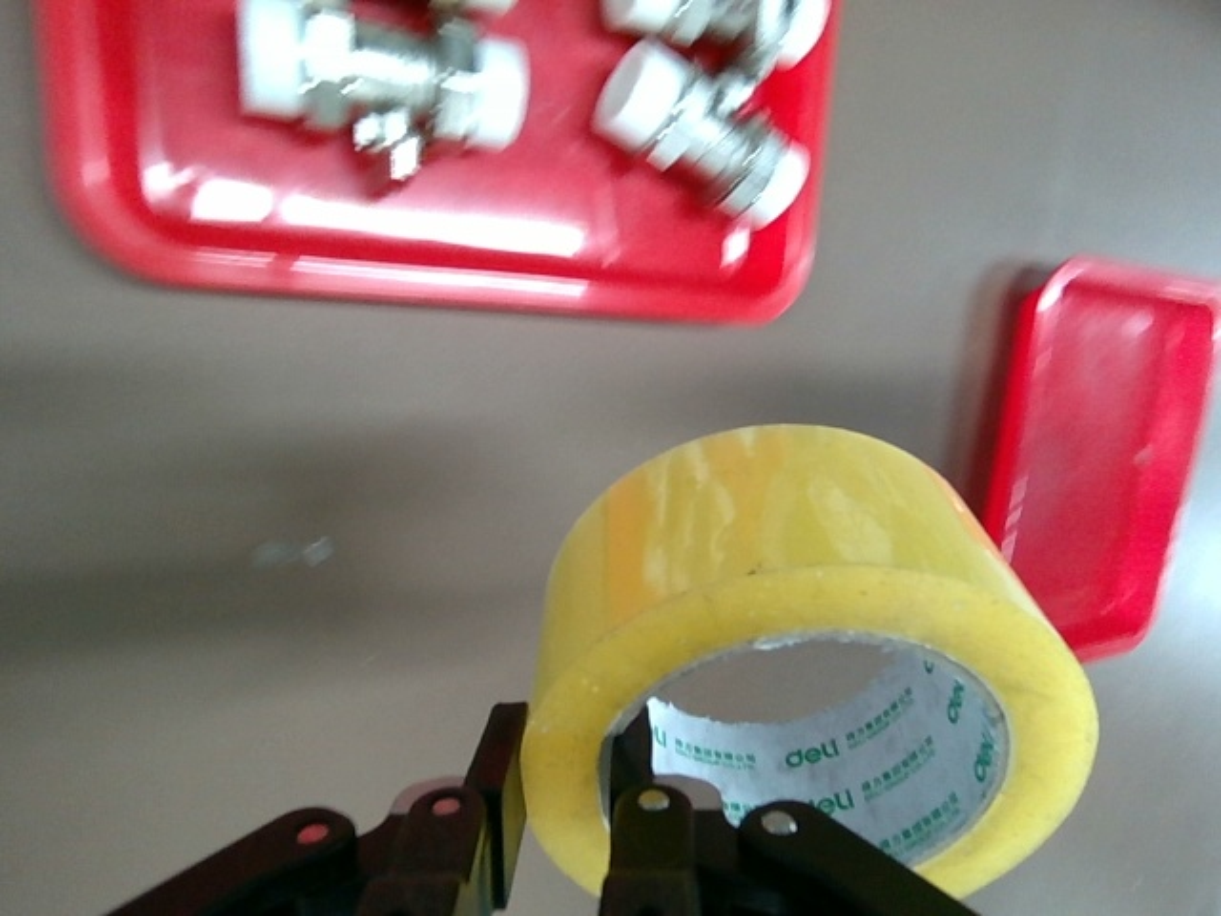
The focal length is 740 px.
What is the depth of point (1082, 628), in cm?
67.2
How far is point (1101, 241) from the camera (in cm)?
57.2
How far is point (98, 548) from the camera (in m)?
0.304
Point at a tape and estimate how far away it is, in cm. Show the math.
Position in the image: (760, 539)
Opposite edges: (541, 657), (1077, 663)
Size in pixels = sqrt((1077 - 541)^2 + (663 - 657)^2) = 536 px
Physical size ≈ 9.5 cm
Depth = focal length * physical size / size in pixels = 740 * 9.5 / 536 = 13.1 cm
